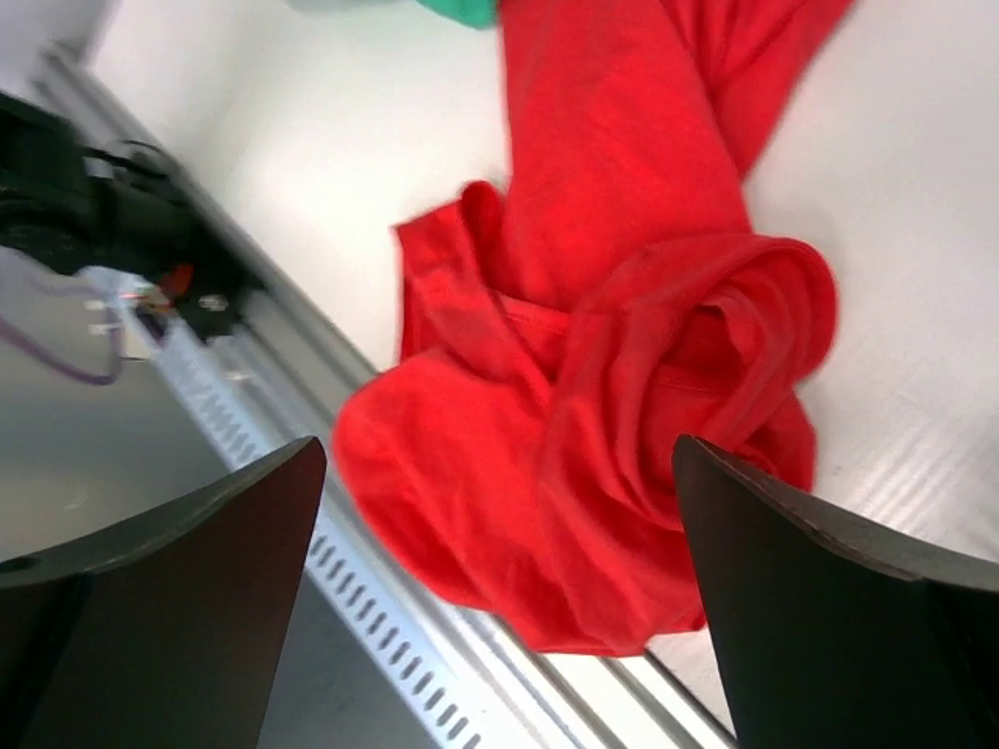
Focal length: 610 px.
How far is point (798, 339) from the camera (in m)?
0.254
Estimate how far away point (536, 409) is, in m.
0.279
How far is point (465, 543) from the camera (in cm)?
30.4
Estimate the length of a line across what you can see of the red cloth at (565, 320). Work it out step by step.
True span ≈ 22.8 cm
Edge pixels: (404, 313), (833, 332)
Apparent span = √((833 − 404)² + (332 − 313)²) = 429 px
